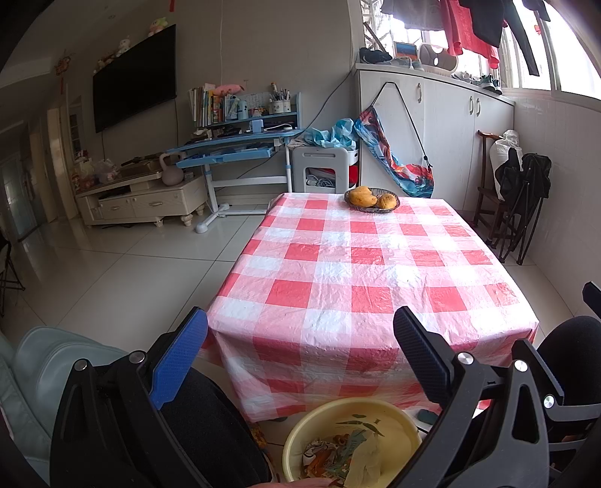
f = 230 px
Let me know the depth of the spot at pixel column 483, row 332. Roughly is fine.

0.2 metres

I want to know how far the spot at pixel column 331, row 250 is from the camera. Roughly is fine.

0.4 metres

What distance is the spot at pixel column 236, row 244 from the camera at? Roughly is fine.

1.3 metres

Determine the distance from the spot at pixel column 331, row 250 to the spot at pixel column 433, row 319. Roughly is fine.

0.2 metres

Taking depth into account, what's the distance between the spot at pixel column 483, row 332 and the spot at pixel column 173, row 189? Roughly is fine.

1.7 metres

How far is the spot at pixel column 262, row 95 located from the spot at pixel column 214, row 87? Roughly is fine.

0.4 metres

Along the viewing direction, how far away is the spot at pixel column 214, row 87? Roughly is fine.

1.3 metres

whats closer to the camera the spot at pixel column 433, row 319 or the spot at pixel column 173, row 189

The spot at pixel column 433, row 319

